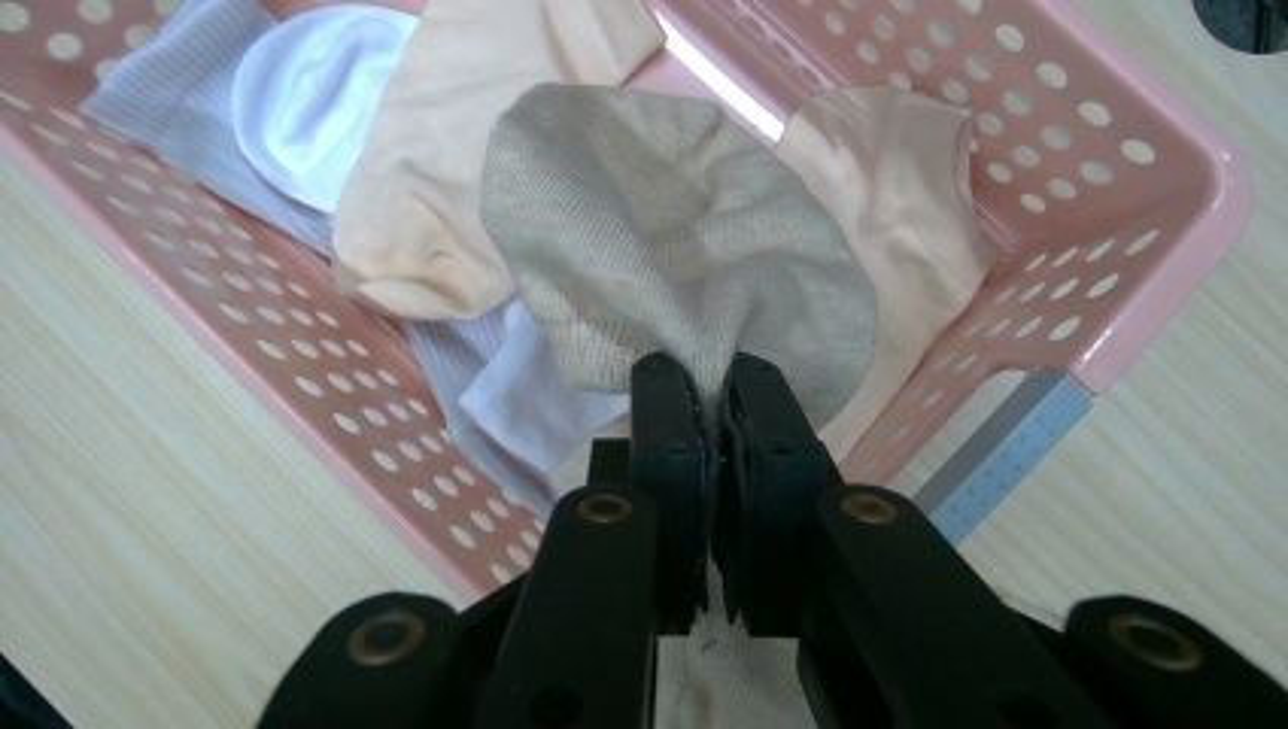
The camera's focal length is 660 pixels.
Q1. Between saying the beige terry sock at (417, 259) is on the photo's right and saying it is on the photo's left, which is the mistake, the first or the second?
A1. the first

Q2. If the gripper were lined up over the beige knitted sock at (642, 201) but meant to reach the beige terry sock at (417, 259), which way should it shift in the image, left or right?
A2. left

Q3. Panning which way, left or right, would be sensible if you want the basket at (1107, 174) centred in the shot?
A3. right

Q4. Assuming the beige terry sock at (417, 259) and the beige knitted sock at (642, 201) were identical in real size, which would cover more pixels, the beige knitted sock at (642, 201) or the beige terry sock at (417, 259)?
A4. the beige knitted sock

